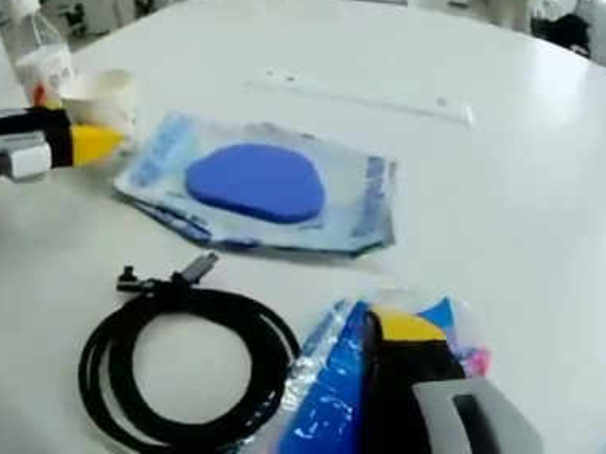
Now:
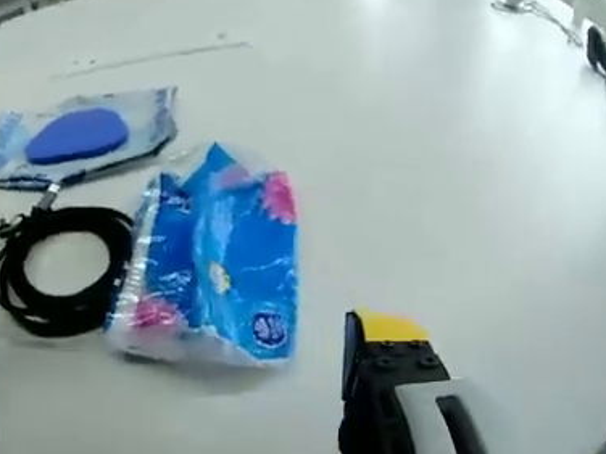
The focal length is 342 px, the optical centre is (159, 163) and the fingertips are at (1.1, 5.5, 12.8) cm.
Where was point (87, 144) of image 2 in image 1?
[269, 200]
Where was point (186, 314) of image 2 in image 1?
out of view
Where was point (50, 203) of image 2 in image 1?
[201, 275]
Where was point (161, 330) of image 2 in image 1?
out of view
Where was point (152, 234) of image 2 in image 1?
[318, 376]
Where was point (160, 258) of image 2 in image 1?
[320, 422]
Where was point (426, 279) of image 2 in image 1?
out of view
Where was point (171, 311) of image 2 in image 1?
out of view
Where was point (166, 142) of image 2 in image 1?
[374, 247]
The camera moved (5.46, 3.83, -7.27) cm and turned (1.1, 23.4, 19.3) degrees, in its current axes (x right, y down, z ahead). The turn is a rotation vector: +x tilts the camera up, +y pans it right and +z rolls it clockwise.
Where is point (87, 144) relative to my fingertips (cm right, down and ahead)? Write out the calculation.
Same point in image 1: (269, 200)
Lens distortion: too large to triangulate
Depth ≈ 31.8 cm
Right of the camera = (x - centre x) * depth / focal length = (87 - 159) * 31.8 / 342 = -6.7 cm
Down from the camera = (y - centre y) * depth / focal length = (144 - 163) * 31.8 / 342 = -1.8 cm
From the fingertips = (right, down, depth) - fingertips = (-6.7, -1.8, 31.8) - (1.1, 5.5, 12.8) = (-7.8, -7.3, 19.0) cm
Would the fingertips close on that exact spot? no
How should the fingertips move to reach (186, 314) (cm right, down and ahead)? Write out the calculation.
Same point in image 1: out of view, so can't triangulate
Depth ≈ 15.0 cm
Right of the camera ≈ 1.3 cm
Down from the camera ≈ 7.2 cm
From the fingertips = (right, down, depth) - fingertips = (1.3, 7.2, 15.0) - (1.1, 5.5, 12.8) = (0.2, 1.7, 2.2) cm
Would the fingertips close on that exact spot? no
